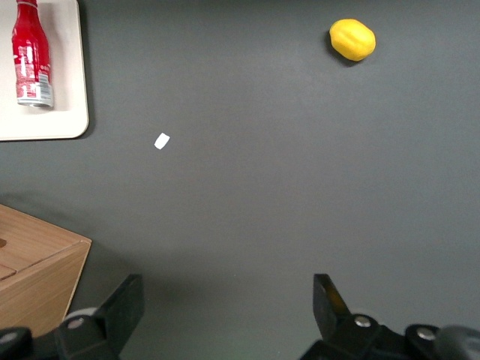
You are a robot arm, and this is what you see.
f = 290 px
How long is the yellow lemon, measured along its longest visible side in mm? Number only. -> 84
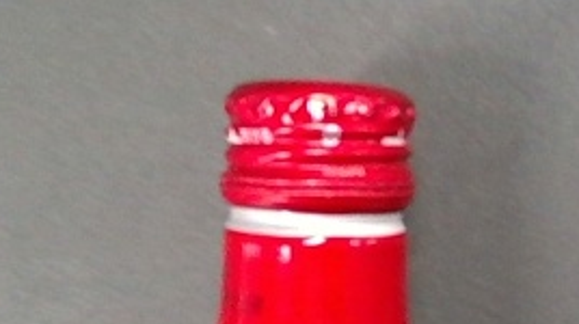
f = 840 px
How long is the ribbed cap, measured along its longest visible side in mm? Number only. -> 24
